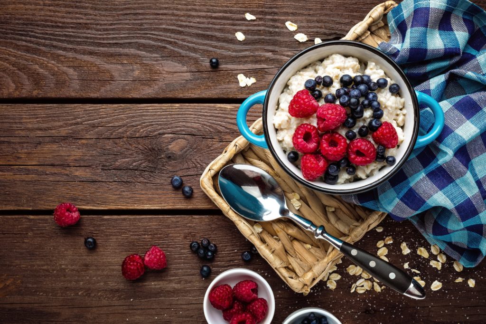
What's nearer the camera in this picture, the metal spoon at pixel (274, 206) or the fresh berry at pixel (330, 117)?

the fresh berry

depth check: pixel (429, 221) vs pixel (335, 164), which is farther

pixel (429, 221)

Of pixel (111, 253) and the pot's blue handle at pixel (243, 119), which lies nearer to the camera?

the pot's blue handle at pixel (243, 119)

